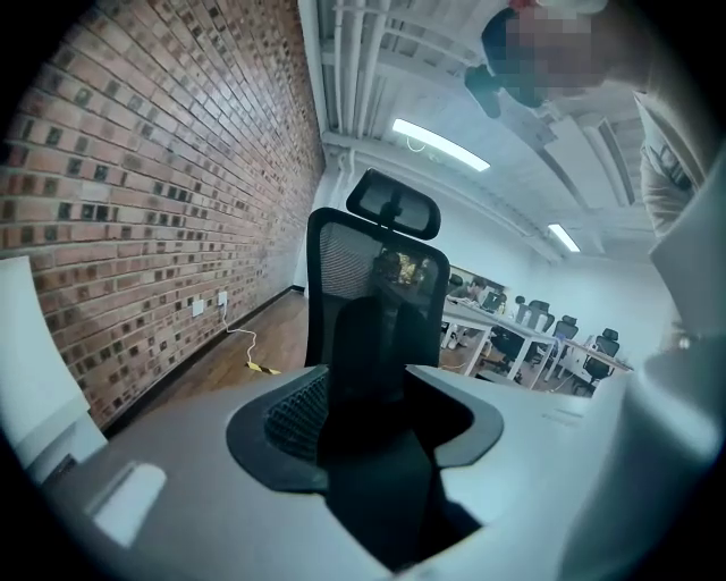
Operator: the depth at the surface at column 263, row 200? Use a full sentence.
Robot: The distance from the camera to the surface at column 263, row 200 comes out to 1.18 meters.
Operator: how much farther is the surface at column 463, row 151 compared to the surface at column 391, row 235
Use a full sentence.
Robot: Relative to the surface at column 391, row 235, the surface at column 463, row 151 is further back by 0.85 meters.
Operator: Give the range difference of the surface at column 500, row 276 relative to the surface at column 492, row 156. Use a full sentence.
Robot: The range offset of the surface at column 500, row 276 beyond the surface at column 492, row 156 is 1.62 meters.
Operator: Range to the surface at column 269, row 277? Use a full sentence.
Robot: The surface at column 269, row 277 has a depth from the camera of 1.80 meters.
Operator: Checking: how far is the surface at column 416, row 207 from my camera right now? Use a full sentence.
Robot: The surface at column 416, row 207 lies at roughly 0.55 meters from the camera.
